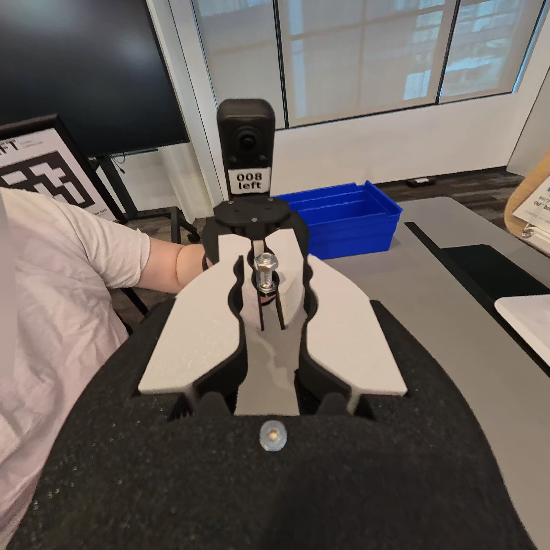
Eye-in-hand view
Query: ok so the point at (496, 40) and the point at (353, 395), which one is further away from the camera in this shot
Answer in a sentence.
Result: The point at (496, 40) is the farther one.
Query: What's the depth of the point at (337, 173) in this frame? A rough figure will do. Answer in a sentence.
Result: The camera is 275 centimeters from the point at (337, 173).
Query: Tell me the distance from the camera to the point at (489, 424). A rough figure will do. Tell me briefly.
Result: Depth: 26 centimeters.
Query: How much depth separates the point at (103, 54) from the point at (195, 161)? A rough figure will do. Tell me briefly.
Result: About 133 centimeters.
